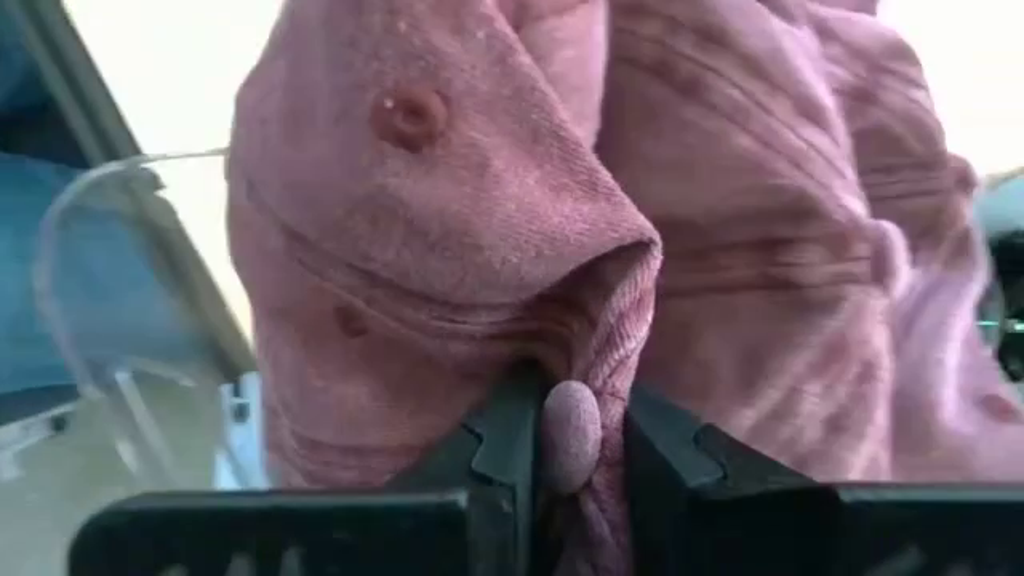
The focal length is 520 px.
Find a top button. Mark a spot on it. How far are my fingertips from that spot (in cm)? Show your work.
Where the fingertips would meet: pixel (571, 376), depth ≈ 10.9 cm
Top button: pixel (410, 111), depth ≈ 8.7 cm
Ahead = object depth − fingertip depth = 8.7 − 10.9 = -2.2 cm
Right of the fingertips ≈ -2.9 cm
Down from the fingertips ≈ -4.8 cm
Total distance = √(ahead² + right² + down²) = √((-2.2)² + (-2.9)² + (-4.8)²) = 6.0 cm
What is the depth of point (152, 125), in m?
0.235
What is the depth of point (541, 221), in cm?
8.5
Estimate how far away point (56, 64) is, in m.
0.228
